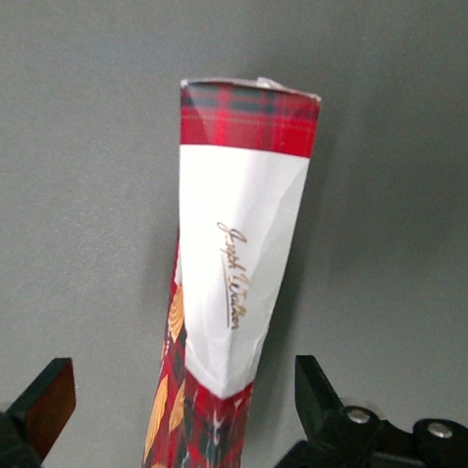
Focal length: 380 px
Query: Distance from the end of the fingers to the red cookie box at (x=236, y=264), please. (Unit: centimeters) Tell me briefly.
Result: My estimate: 6.8 centimetres.
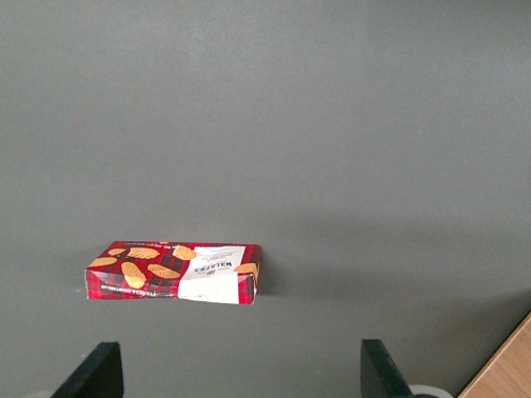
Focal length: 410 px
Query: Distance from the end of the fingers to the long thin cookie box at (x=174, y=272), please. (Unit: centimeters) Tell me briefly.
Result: My estimate: 39.3 centimetres.
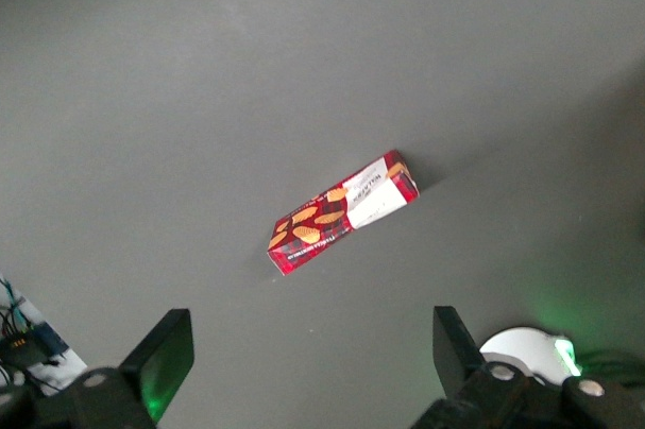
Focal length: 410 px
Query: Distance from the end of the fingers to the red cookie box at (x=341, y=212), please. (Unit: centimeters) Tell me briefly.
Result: My estimate: 38.9 centimetres.
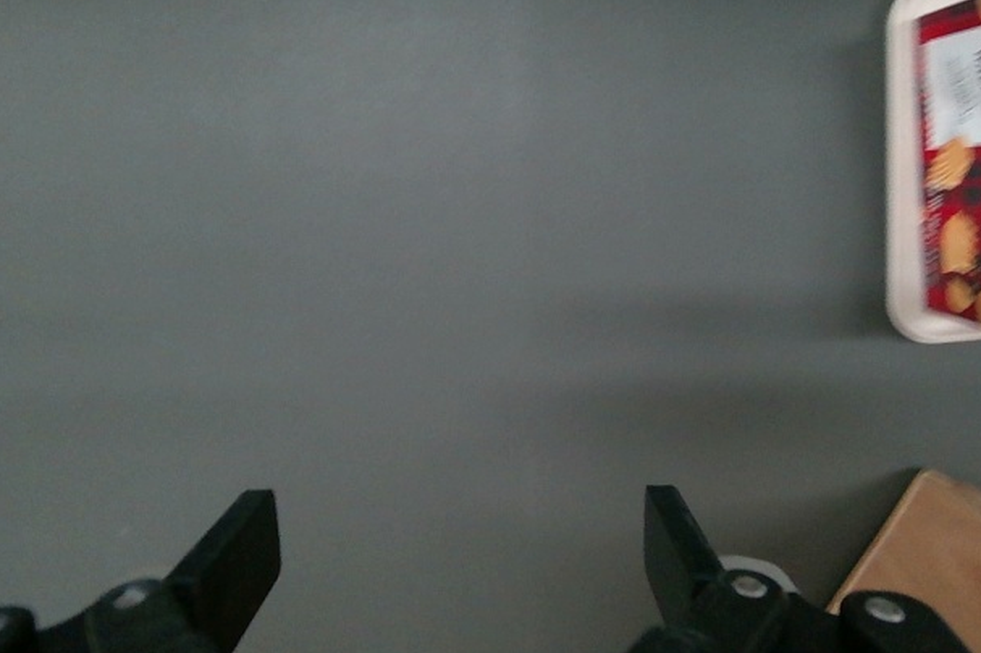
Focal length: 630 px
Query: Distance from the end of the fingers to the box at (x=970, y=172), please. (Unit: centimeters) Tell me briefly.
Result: My estimate: 44.7 centimetres.
